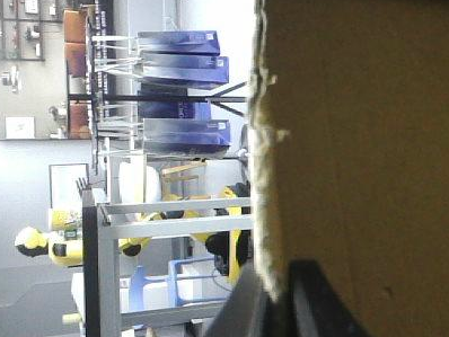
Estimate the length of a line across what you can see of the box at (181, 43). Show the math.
True size ≈ 34.8 cm
Opposite edges: (139, 43), (218, 43)
Apparent size = 218 − 139 = 79 px
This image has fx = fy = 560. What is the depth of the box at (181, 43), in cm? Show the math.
Depth = focal length × true size / apparent size = 560 × 34.8 / 79 = 246.7 cm
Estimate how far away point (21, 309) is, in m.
5.202
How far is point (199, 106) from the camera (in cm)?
254.8
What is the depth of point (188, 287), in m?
3.903
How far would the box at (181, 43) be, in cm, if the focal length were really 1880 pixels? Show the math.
Depth = focal length × true size / apparent size = 1880 × 34.8 / 79 = 828.2 cm
